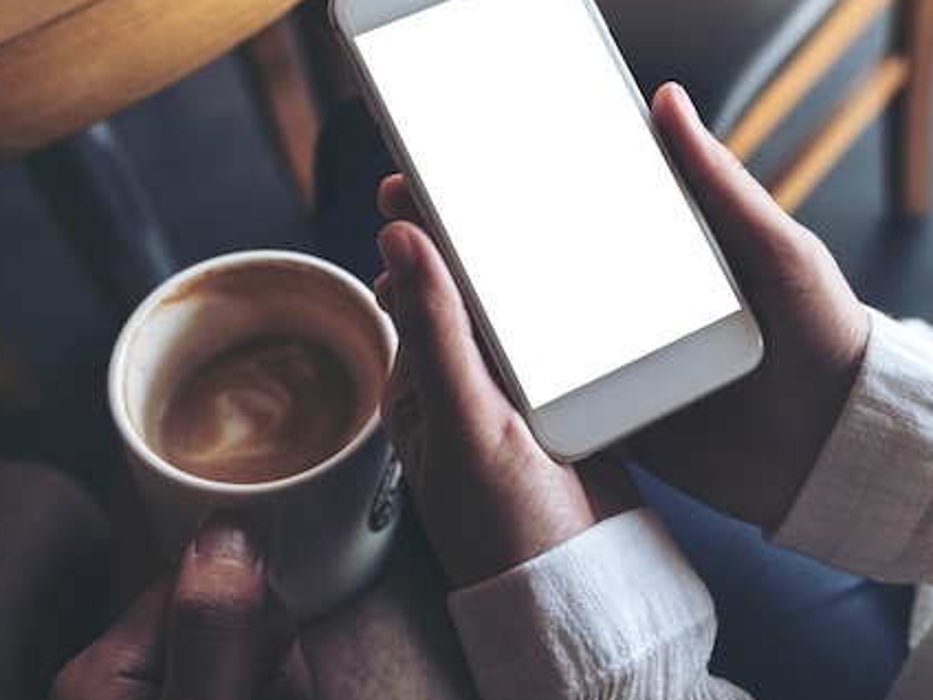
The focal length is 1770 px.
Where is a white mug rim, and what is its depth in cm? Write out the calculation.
Pixel: (159, 300)
Edges: (119, 432), (372, 296)
Span in pixels = √((372 − 119)² + (432 − 296)²) = 287 px
Actual span ≈ 7.6 cm
Depth = focal length × actual span / span in pixels = 1770 × 7.6 / 287 = 46.9 cm
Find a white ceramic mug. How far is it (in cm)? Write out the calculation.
Pixel: (302, 502)
Edges: (205, 265), (342, 599)
Span in pixels = √((342 − 205)² + (599 − 265)²) = 361 px
Actual span ≈ 10.2 cm
Depth = focal length × actual span / span in pixels = 1770 × 10.2 / 361 = 50.0 cm
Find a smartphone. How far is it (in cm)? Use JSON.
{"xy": [546, 186], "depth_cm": 48.1}
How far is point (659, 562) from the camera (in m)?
0.502
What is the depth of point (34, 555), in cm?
56.3
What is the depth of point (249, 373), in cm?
52.1
